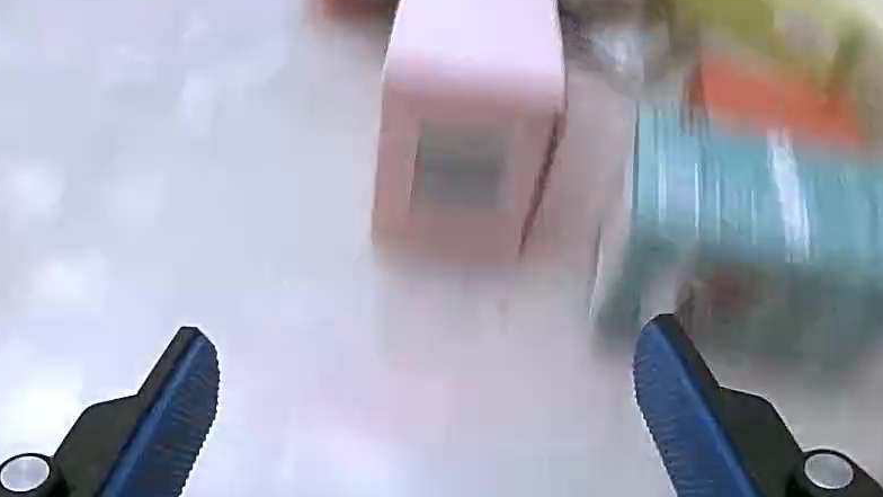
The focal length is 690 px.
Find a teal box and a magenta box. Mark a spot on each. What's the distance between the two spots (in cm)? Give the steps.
Teal box: pixel (784, 249), depth ≈ 14.3 cm
Magenta box: pixel (471, 81), depth ≈ 15.8 cm
Gap in the image plane ≈ 8.2 cm
Depth gap = 15.8 - 14.3 = 1.5 cm
Total distance = √(gap in the image plane² + depth gap²) = √(8.2² + 1.5²) = 8.3 cm
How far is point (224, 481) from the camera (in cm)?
14.5
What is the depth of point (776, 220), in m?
0.150
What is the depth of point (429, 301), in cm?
18.9
